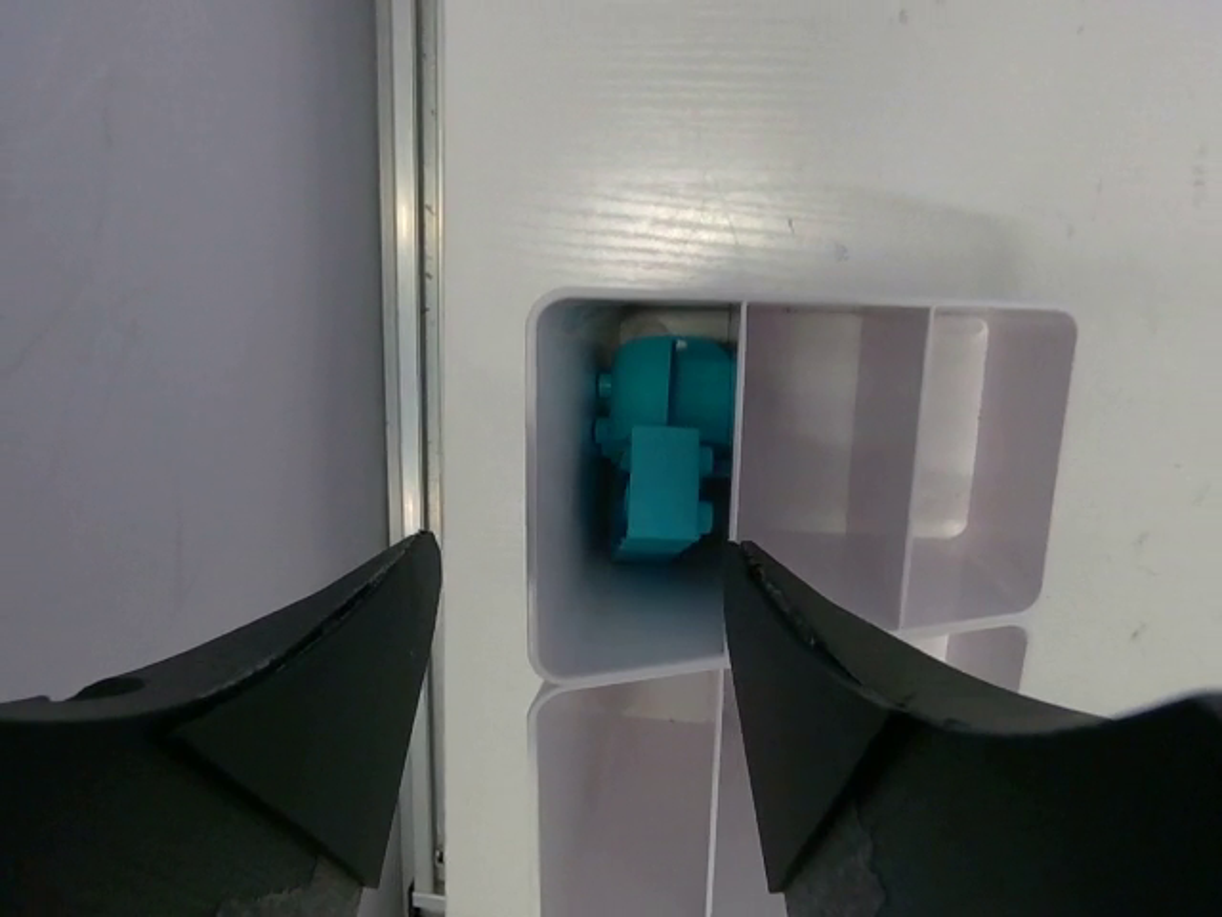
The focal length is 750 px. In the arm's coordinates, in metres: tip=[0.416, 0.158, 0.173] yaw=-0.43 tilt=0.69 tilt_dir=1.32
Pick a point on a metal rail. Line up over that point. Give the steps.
Metal rail: pixel (401, 287)
Where the gripper would land: (620, 483)
Error right in the image ≈ -0.115 m
Error up in the image ≈ 0.055 m
Image right, in the arm's axes = (cos(yaw), sin(yaw)) = (cos(-0.43), sin(-0.43)) = (0.909, -0.417)
Image up, in the arm's axes = (-sin(yaw), cos(yaw)) = (0.417, 0.909)
Move = error right × image right + error up × image up = -0.115 × (0.909, -0.417) + 0.055 × (0.417, 0.909) = (-0.082, 0.098) m
Target = tip + move = (0.416, 0.158) + (-0.082, 0.098) = (0.334, 0.256) m
Length of the move = √((-0.082)² + 0.098²) = 0.128 m
Lined up already (within 0.02 m)? 0.128 ≥ 0.02, so no
